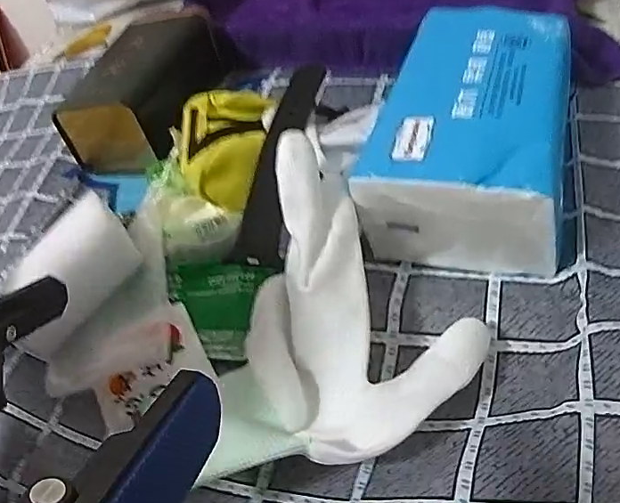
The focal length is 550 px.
Prompt: is the point at (587, 77) closer than 67 centimetres to the camera
Return a boolean.
Response: True

Prompt: How far does the camera sit from the point at (18, 158)? Answer in centimeters.
Response: Roughly 44.2 centimetres

Prompt: The point at (8, 246) vs the point at (1, 306): is the first one nearer the camera? Return a boolean.
Response: False

Prompt: Which one is less deep in the scene, the point at (431, 418) or the point at (79, 36)?
Response: The point at (431, 418)

Prompt: Give the 3D distance separating the point at (135, 1) and the point at (79, 36). Answer in centimeters.
Response: Roughly 8.6 centimetres

Prompt: Let me know the depth of the point at (135, 1). Answer in centimeters.
Response: Roughly 57.3 centimetres

Prompt: How much is the distance from the point at (8, 246) to the point at (1, 306)? Answer in centimeters.
Response: Roughly 18.8 centimetres

